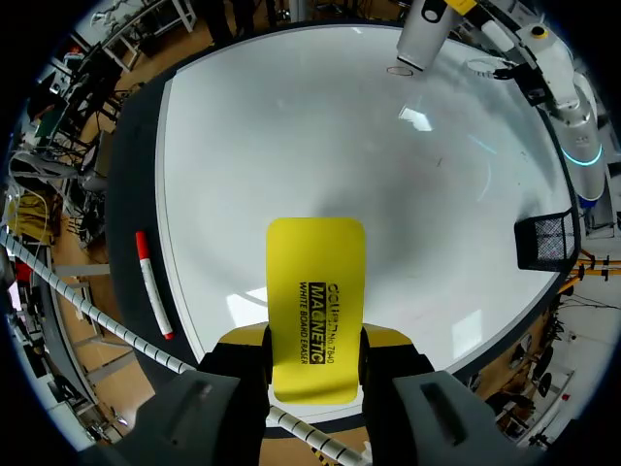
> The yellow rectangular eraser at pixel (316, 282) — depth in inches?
3.7 inches
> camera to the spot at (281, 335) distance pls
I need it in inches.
3.7 inches
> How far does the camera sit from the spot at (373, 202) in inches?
7.8 inches
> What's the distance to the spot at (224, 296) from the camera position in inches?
7.6 inches
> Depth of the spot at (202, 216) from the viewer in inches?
7.8 inches
